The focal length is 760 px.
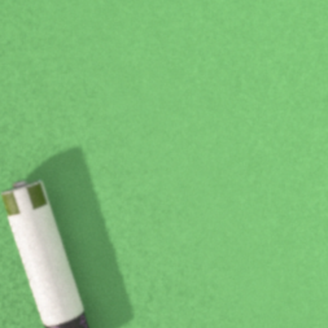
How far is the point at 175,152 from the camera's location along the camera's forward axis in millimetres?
179

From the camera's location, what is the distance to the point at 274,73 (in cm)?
17.0

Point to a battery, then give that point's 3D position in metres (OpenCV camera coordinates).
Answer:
(47,269), at (-0.028, 0.025, 0.183)

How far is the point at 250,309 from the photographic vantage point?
18.2cm

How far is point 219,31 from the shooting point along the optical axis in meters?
0.171

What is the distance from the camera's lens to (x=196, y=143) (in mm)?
178

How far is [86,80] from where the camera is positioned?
182 millimetres

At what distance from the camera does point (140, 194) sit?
0.184 metres

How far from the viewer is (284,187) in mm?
174

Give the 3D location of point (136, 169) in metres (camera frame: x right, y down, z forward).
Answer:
(-0.007, 0.001, 0.183)
